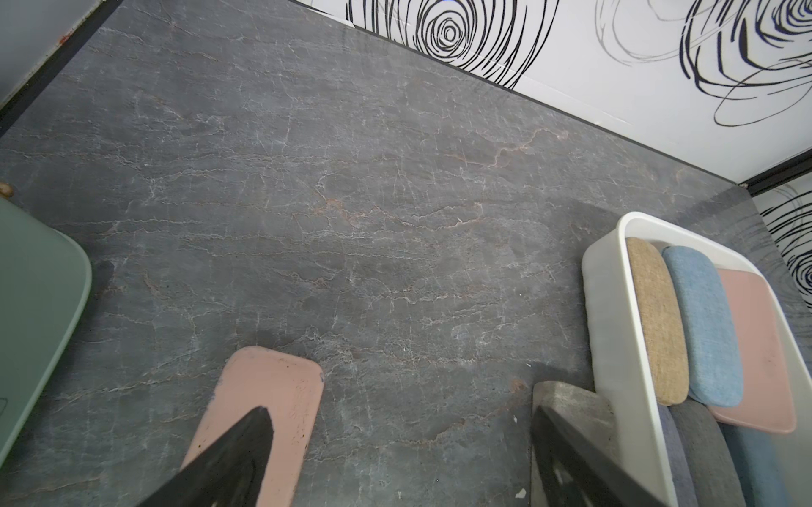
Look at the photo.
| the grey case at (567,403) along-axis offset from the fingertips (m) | 0.109 |
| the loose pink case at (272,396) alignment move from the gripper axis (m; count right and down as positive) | -0.090, 0.080 |
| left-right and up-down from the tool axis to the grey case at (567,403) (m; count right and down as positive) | 0.148, 0.138 |
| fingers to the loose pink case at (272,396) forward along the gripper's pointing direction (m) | 0.071 |
